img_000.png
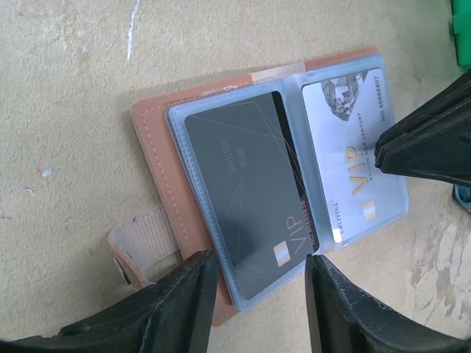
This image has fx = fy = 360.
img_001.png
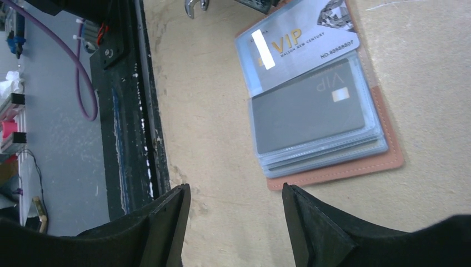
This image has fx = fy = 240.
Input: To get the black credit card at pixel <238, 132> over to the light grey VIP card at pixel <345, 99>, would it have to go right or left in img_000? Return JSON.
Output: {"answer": "right"}
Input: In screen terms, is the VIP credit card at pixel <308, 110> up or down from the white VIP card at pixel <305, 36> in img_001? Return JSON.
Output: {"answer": "down"}
